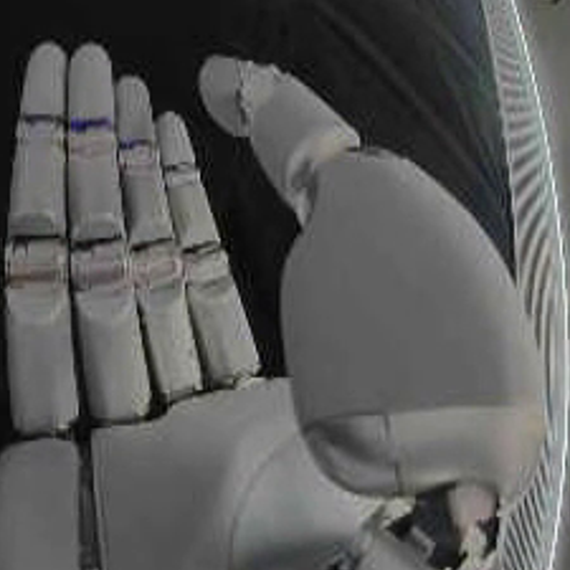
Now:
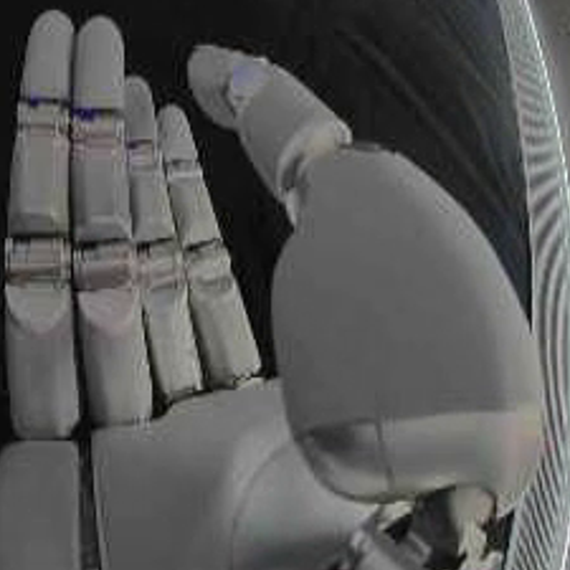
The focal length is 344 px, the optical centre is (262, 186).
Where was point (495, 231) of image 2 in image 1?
[479, 207]
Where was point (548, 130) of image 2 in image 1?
[528, 101]
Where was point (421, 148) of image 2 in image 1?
[402, 124]
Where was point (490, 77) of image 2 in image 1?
[469, 50]
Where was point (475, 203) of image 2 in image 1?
[457, 180]
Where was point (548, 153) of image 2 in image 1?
[529, 128]
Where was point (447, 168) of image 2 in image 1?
[428, 145]
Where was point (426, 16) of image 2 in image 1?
out of view
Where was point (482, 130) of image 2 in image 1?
[463, 104]
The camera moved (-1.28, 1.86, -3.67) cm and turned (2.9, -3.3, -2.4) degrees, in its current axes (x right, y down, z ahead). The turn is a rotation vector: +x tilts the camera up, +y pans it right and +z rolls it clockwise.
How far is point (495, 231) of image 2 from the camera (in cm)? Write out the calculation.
Match in image 1: (479, 207)
Lens distortion: too large to triangulate
Depth by eye ≈ 130.3 cm
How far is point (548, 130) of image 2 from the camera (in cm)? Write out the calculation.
Match in image 1: (528, 101)
Lens distortion: too large to triangulate
Depth by eye ≈ 180.5 cm
